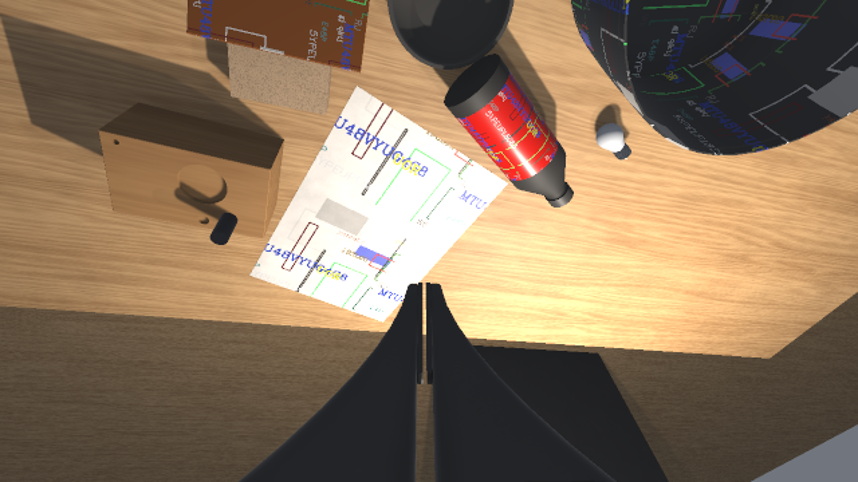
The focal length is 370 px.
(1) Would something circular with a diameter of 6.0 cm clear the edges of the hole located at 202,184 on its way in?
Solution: no
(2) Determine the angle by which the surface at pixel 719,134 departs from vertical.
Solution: 9°
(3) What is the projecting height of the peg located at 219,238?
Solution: 3.2 cm
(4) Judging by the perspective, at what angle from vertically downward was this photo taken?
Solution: 39°
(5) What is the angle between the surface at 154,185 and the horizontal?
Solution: 0°
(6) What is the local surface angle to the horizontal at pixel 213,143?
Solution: 90°
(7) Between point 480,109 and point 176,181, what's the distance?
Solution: 28.4 cm
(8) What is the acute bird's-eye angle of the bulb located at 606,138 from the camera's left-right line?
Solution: 42°
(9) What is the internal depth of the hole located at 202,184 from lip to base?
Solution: 0.5 cm
